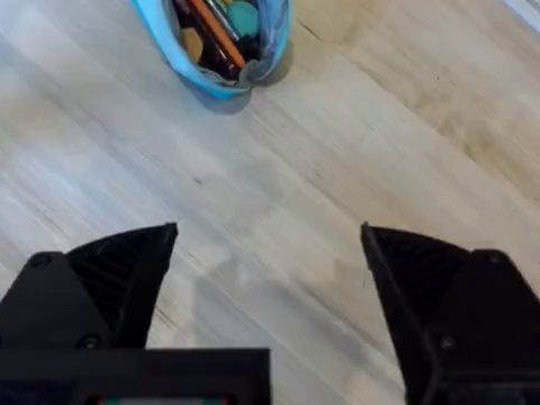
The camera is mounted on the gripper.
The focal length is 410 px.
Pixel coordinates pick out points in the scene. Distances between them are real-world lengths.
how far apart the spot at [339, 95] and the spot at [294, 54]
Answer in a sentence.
The actual distance between the spot at [339, 95] and the spot at [294, 54] is close to 6.8 cm.
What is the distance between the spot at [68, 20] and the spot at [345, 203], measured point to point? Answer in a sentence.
Taking depth into account, the spot at [68, 20] and the spot at [345, 203] are 36.6 cm apart.
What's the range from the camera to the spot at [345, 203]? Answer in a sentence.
The distance between the lens and the spot at [345, 203] is 44.2 cm.
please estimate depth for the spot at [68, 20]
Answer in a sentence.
Judging by eye, the spot at [68, 20] is 44.9 cm from the camera.
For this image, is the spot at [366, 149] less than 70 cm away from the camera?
Yes
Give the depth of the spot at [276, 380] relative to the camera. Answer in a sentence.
Relative to the camera, the spot at [276, 380] sits at a depth of 41.5 cm.
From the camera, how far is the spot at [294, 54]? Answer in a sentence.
The estimated depth of the spot at [294, 54] from the camera is 45.9 cm.
